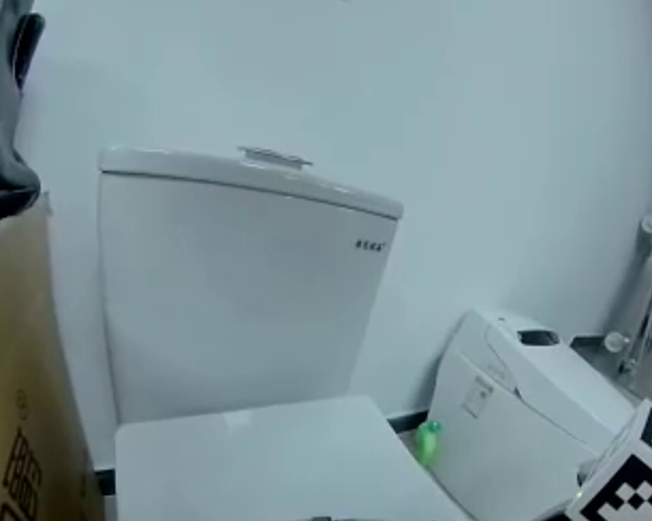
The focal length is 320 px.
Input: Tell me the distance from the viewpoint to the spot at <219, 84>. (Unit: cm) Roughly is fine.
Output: 48
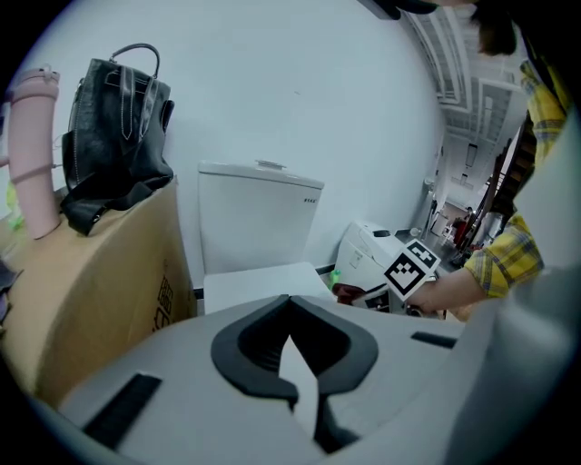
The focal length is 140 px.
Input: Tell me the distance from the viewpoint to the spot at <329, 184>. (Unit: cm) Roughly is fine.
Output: 69
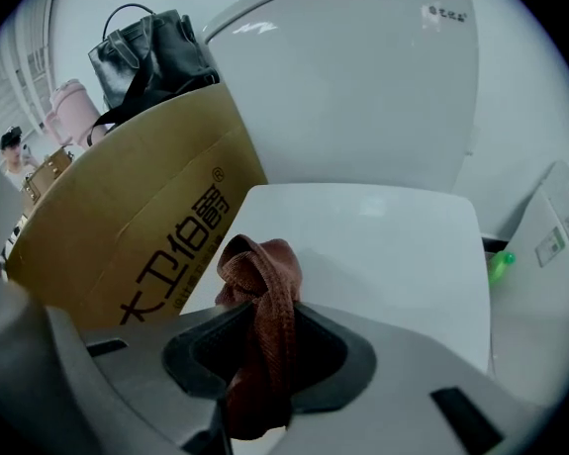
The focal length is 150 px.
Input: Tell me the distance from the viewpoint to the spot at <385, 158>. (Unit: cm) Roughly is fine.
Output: 18
